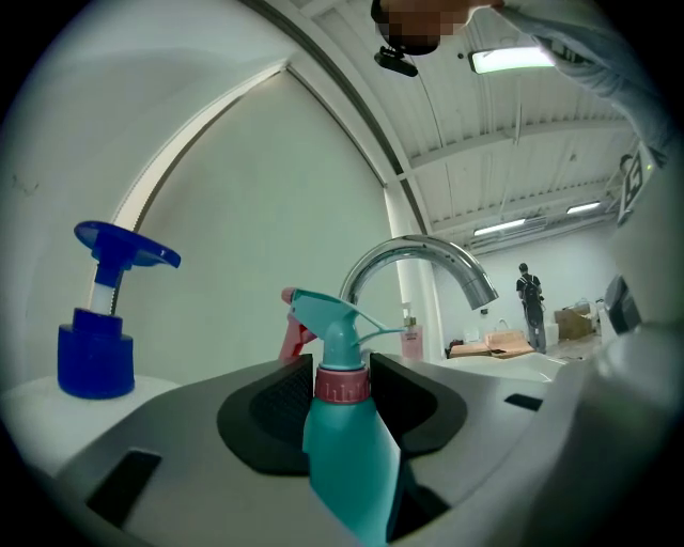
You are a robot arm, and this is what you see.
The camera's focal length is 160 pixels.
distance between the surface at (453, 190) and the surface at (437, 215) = 67.7 cm
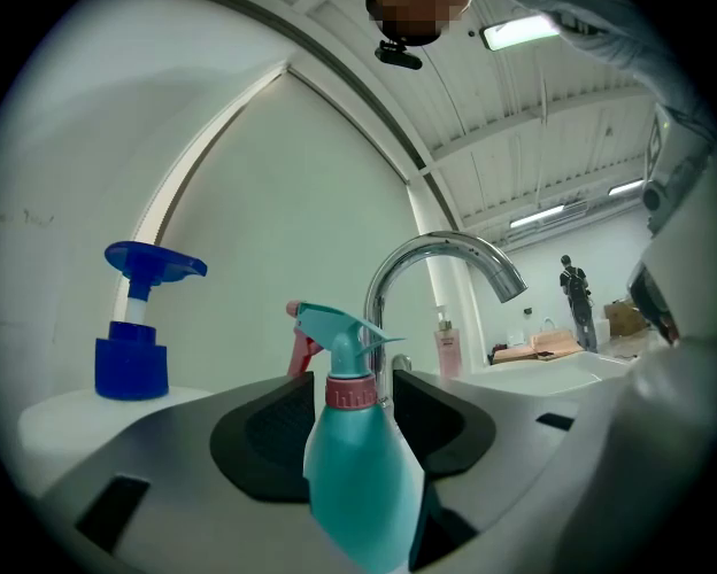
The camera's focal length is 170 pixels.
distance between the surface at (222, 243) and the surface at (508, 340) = 471.2 cm
